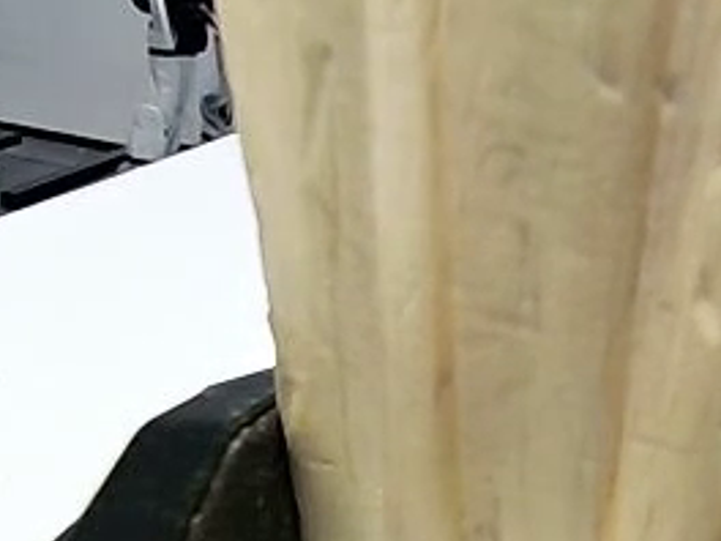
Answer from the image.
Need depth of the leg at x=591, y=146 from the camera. Roughly 52 millimeters from the viewpoint.
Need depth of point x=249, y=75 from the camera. Roughly 59 millimeters from the viewpoint.
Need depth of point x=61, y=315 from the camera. Roughly 500 millimeters from the viewpoint.
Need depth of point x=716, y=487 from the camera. Roughly 62 millimeters from the viewpoint.
